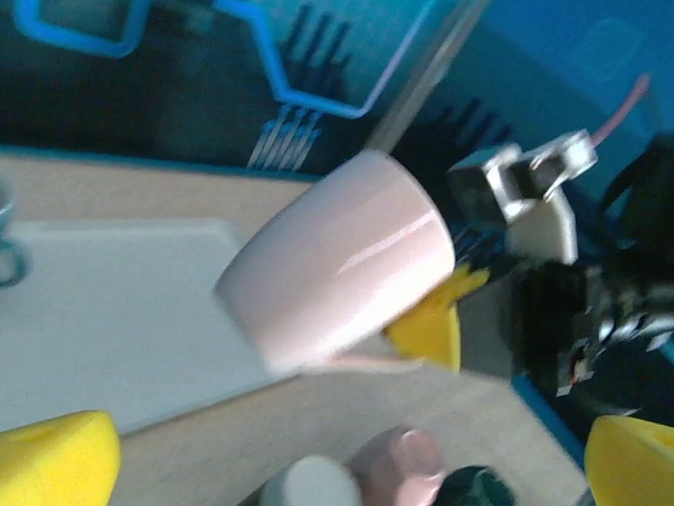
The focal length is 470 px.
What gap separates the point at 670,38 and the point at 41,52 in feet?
2.764

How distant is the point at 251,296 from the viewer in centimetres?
20.9

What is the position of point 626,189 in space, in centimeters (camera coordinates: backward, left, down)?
(-28.9, -17.9, -3.9)

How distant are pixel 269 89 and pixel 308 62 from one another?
0.261 feet

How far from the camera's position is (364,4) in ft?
2.535

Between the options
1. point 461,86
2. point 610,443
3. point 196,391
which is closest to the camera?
point 610,443

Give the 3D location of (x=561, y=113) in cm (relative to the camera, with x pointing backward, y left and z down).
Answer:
(-78.3, -37.5, -23.2)

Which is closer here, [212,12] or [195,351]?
[195,351]

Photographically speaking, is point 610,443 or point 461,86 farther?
point 461,86

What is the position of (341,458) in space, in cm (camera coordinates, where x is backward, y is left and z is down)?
(-51.1, -0.5, 22.5)

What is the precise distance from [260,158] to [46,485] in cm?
85.3

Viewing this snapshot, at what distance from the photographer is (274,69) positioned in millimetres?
773

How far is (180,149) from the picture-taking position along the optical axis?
0.782 m

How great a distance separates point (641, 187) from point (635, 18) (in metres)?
0.601

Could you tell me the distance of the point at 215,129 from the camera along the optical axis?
2.594 ft

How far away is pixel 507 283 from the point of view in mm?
246

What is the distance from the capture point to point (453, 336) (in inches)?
9.42

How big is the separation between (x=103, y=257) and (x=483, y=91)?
2.309ft

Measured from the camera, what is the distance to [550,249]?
263 mm

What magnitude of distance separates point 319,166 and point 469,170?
0.763 meters

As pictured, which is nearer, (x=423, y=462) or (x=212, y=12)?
(x=423, y=462)

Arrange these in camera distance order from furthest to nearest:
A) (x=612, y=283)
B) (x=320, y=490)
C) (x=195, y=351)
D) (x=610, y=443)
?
(x=195, y=351) > (x=320, y=490) > (x=612, y=283) > (x=610, y=443)

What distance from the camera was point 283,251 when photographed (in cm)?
20.8
